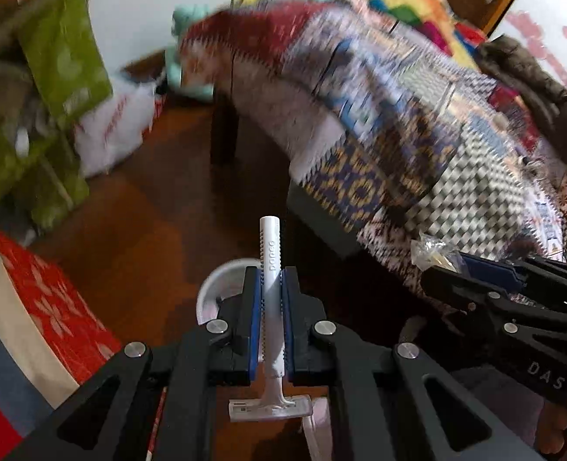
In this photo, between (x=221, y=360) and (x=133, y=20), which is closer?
(x=221, y=360)

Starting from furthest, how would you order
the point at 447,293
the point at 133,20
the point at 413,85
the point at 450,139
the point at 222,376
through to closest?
the point at 133,20, the point at 413,85, the point at 450,139, the point at 447,293, the point at 222,376

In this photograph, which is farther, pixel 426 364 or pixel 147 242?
pixel 147 242

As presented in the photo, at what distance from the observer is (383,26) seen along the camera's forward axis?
0.600m

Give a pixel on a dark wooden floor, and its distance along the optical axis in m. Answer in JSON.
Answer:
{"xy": [168, 206], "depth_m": 0.684}

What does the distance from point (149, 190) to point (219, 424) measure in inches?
25.58

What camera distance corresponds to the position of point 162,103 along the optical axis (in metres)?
0.759

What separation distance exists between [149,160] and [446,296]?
31.82 inches

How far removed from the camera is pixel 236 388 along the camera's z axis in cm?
55.7

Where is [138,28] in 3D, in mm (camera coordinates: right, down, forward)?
(-527, -724, 657)

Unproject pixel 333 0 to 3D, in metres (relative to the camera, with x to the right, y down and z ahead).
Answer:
(0.141, -0.599, 0.503)

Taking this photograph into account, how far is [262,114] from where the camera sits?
0.429 m

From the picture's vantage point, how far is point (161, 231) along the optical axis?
65.5 centimetres

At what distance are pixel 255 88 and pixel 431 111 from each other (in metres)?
0.299

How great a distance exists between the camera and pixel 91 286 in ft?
1.788

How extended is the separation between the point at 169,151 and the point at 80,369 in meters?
0.664

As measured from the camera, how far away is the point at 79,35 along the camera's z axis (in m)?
0.240

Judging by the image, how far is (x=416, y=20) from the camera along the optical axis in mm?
564

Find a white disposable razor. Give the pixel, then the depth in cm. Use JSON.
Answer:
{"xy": [270, 276], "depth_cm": 11.6}
